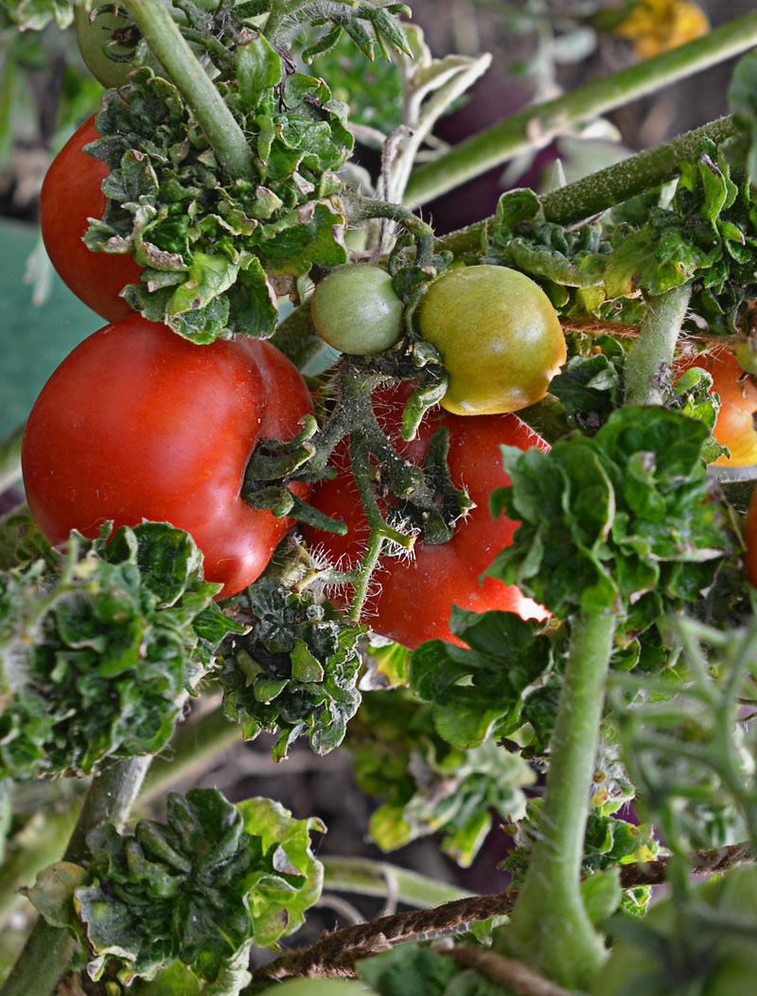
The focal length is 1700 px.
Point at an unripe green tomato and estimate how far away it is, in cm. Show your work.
Pixel: (492, 339)
Opposite edges: (458, 269), (524, 407)
Span in pixels = sqrt((524 - 458)^2 + (407 - 269)^2) = 153 px
Real span: about 3.7 cm
Distance from the camera = focal length * real span / span in pixels = 1700 * 3.7 / 153 = 41.1 cm
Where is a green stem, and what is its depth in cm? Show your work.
Pixel: (606, 185)
Opposite edges: (438, 248), (737, 131)
Span in pixels = sqrt((737 - 438)^2 + (248 - 131)^2) = 321 px
Real span: about 8.6 cm
Distance from the camera = focal length * real span / span in pixels = 1700 * 8.6 / 321 = 45.5 cm
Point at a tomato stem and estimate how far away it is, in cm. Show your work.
Pixel: (563, 823)
Opposite edges: (548, 975), (589, 617)
Span in pixels = sqrt((589 - 548)^2 + (975 - 617)^2) = 360 px
Real span: about 7.2 cm
Distance from the camera = focal length * real span / span in pixels = 1700 * 7.2 / 360 = 34.0 cm
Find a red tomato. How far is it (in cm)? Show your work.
Pixel: (164, 440)
Opposite edges: (28, 428), (307, 488)
Span in pixels = sqrt((307 - 28)^2 + (488 - 428)^2) = 285 px
Real span: about 6.8 cm
Distance from the camera = focal length * real span / span in pixels = 1700 * 6.8 / 285 = 40.6 cm
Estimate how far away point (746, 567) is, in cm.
36.8
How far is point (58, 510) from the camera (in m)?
0.41
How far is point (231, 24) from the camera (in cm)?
41.0
